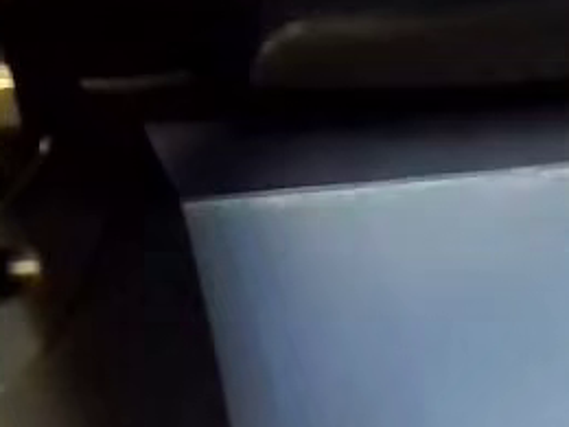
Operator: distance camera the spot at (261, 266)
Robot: 0.077 meters.
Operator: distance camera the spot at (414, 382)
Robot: 0.100 meters.
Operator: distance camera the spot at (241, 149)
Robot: 0.077 meters.
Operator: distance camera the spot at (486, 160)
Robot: 0.074 meters.
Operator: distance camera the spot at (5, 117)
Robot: 0.051 meters.
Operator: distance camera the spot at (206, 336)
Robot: 0.069 meters.
